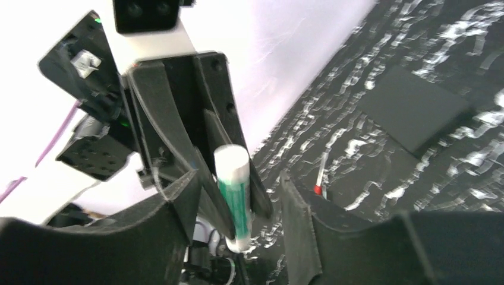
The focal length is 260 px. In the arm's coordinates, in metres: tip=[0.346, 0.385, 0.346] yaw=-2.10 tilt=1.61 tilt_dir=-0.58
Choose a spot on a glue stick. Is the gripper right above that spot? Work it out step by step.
Glue stick: pixel (232, 157)
Where the gripper would land: (238, 175)
Gap right in the image: about 0.004 m
Gap up in the image: about 0.007 m
Image right, in the arm's axes = (cos(yaw), sin(yaw)) = (cos(-2.10), sin(-2.10)) = (-0.505, -0.863)
Image up, in the arm's axes = (-sin(yaw), cos(yaw)) = (0.863, -0.505)
Move = gap right * image right + gap up * image up = 0.004 * (-0.505, -0.863) + 0.007 * (0.863, -0.505) = (0.004, -0.007) m
Target = tip + move = (0.346, 0.385) + (0.004, -0.007) = (0.350, 0.378) m
Length of the move = sqrt(0.004^2 + (-0.007)^2) = 0.008 m
Lined up (within 0.02 m)? 0.008 < 0.02, so yes
